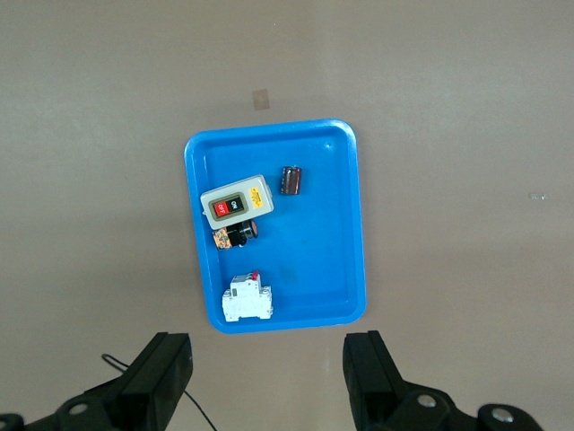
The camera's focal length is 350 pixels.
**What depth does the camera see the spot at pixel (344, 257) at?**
About 58.6 cm

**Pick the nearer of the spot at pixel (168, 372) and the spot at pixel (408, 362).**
The spot at pixel (168, 372)

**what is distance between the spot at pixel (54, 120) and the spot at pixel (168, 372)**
About 55.2 cm

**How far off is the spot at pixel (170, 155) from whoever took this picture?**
About 55.9 cm

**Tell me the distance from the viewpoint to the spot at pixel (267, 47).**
About 52.9 cm

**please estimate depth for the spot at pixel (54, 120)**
About 55.0 cm

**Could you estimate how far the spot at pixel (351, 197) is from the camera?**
About 54.2 cm

